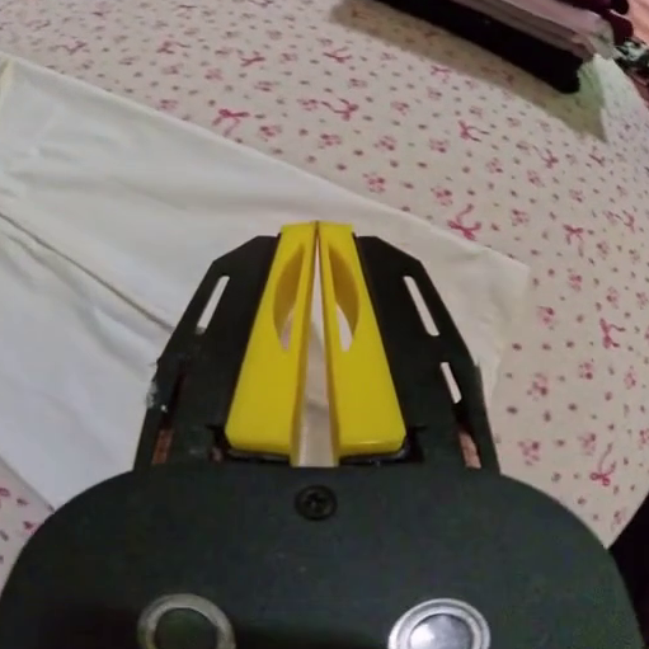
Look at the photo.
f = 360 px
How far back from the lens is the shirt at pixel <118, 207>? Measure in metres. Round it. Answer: Estimated at 0.19 metres.
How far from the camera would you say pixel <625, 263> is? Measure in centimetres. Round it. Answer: Somewhere near 24 centimetres.
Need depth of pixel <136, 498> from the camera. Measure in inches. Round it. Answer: Roughly 2 inches.
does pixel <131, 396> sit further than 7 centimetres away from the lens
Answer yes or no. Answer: Yes.
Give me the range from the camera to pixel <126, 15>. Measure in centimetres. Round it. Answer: I'd estimate 24 centimetres.
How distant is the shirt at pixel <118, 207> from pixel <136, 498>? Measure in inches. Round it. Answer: Looks like 8 inches.
